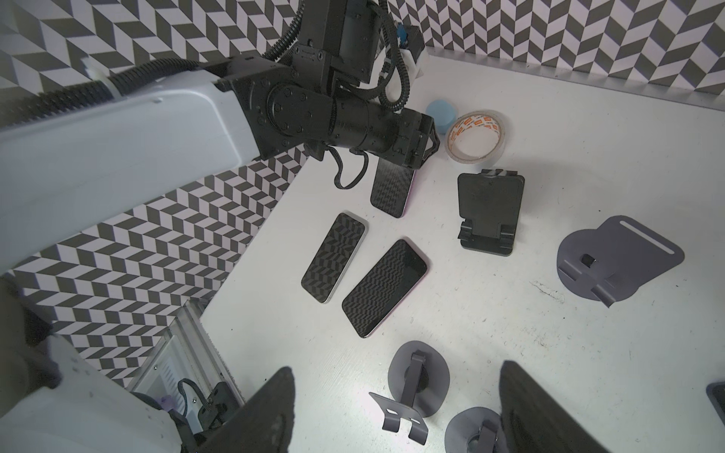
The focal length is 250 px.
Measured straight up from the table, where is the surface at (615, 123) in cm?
It's 0.0 cm up.
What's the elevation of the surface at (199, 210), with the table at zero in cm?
Its height is 8.4 cm.
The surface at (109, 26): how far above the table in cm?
It's 30.1 cm up.
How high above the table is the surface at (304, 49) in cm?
It's 25.1 cm up.
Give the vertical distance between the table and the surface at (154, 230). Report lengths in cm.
Its height is 12.8 cm.
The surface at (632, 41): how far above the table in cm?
It's 4.6 cm up.
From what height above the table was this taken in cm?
The camera is at 36.8 cm.
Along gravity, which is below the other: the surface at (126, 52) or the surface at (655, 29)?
The surface at (655, 29) is lower.
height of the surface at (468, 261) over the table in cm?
Its height is 0.0 cm.
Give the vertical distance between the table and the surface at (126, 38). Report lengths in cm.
Its height is 28.6 cm.
